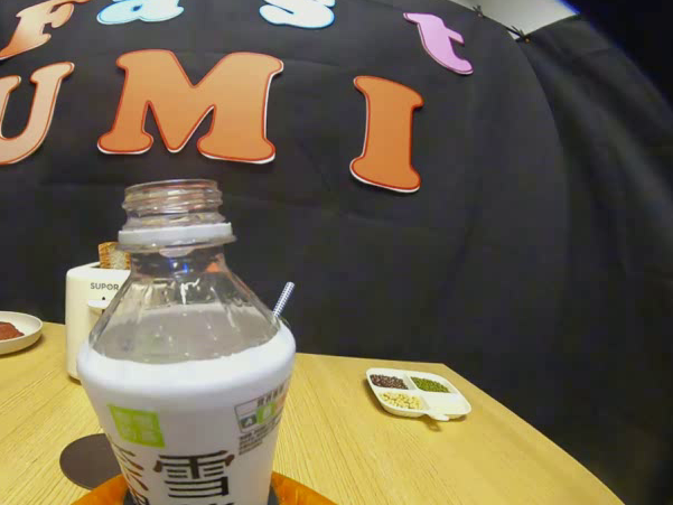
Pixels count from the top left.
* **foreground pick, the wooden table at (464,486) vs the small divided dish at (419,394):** The wooden table
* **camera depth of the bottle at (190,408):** 62 mm
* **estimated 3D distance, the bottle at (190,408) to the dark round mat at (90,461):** 246 mm
